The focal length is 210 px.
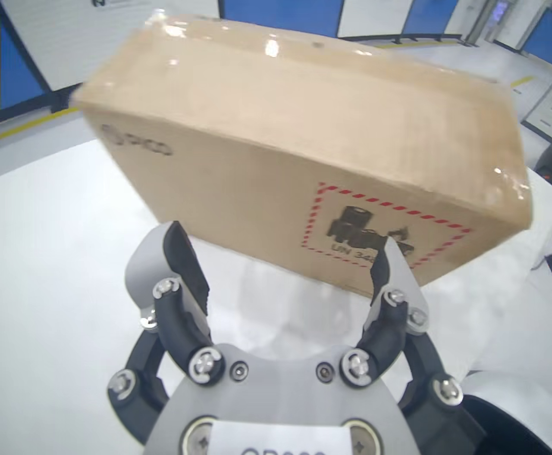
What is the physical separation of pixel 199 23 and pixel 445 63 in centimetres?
396.8

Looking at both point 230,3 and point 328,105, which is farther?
point 230,3

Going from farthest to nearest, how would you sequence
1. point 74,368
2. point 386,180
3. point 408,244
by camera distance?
point 74,368, point 408,244, point 386,180

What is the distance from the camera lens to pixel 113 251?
24.7 centimetres

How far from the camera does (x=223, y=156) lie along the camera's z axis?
135 mm

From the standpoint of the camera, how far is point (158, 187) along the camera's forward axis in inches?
7.49

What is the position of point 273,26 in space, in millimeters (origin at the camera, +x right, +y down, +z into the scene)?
(-94, -2046, 1988)

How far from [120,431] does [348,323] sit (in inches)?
9.10

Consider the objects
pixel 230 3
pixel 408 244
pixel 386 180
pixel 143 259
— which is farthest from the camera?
pixel 230 3

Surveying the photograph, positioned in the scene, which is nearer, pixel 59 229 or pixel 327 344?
pixel 327 344

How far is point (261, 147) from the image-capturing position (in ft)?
0.395

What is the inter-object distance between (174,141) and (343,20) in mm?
3328

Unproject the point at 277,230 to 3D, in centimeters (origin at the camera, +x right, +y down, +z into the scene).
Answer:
(-0.4, 0.3, 18.5)

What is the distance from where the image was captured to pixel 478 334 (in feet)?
0.705

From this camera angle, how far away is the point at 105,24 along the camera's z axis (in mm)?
1323

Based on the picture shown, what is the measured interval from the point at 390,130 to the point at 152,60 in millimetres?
184

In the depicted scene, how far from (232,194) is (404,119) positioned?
131 mm

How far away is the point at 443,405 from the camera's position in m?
0.056

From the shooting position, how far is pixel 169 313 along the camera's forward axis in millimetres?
73

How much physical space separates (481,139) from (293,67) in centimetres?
14.0

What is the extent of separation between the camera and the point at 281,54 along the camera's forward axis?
15.4 centimetres

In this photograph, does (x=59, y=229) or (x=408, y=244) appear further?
(x=59, y=229)

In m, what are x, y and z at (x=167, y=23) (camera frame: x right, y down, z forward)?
(-0.103, -0.182, 0.170)
